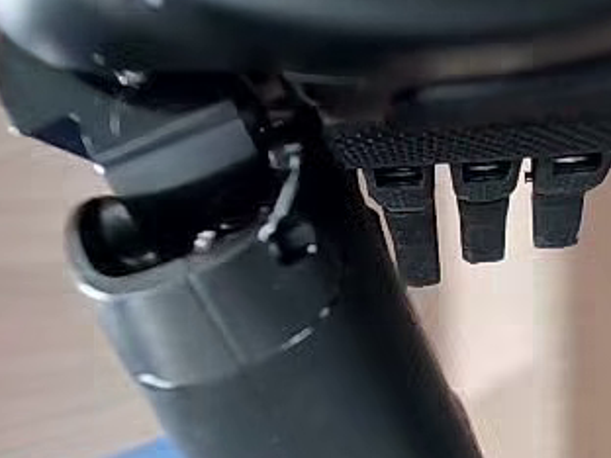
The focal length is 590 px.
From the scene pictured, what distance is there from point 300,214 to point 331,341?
1.4 centimetres

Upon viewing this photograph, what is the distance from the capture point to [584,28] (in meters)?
0.052

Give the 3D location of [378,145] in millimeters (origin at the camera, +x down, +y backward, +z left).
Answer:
(-10, -76, -9)

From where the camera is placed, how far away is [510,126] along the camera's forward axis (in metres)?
0.071

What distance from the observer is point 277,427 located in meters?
0.067

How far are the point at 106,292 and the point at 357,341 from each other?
0.026m

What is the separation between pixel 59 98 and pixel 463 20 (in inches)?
1.51

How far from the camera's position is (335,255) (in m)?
0.065

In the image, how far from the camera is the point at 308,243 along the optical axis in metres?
0.064

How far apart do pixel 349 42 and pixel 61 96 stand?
0.092 feet

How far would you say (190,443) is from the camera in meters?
0.071

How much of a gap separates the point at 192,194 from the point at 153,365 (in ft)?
0.061

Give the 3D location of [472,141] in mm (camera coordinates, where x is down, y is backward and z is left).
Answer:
(-11, -76, -21)

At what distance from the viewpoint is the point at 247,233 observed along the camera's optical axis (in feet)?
0.205

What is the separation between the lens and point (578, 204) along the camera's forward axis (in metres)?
0.120

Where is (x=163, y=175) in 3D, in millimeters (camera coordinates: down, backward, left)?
(-5, -66, 14)

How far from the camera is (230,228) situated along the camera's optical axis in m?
0.065
